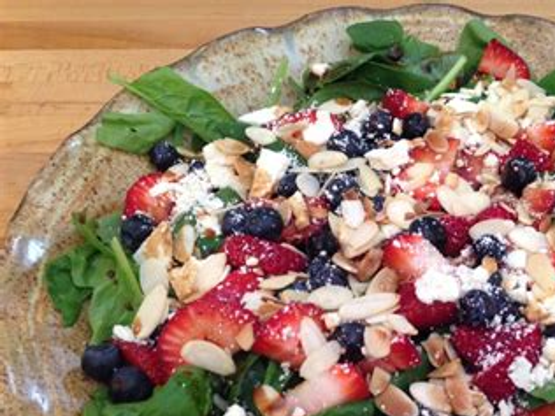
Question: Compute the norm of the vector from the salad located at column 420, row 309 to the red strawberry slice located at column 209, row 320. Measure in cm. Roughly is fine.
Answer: My estimate is 7 centimeters.

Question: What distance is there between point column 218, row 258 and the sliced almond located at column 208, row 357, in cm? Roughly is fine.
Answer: It's about 4 centimeters.

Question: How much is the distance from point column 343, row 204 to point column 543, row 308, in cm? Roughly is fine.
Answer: Around 8 centimeters, point to point.

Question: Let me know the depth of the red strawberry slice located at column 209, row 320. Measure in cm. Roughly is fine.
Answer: Somewhere near 50 centimeters.

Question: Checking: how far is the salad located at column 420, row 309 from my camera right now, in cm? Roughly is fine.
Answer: Somewhere near 50 centimeters.

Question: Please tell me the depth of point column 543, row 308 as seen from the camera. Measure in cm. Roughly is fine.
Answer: Depth: 50 centimeters.

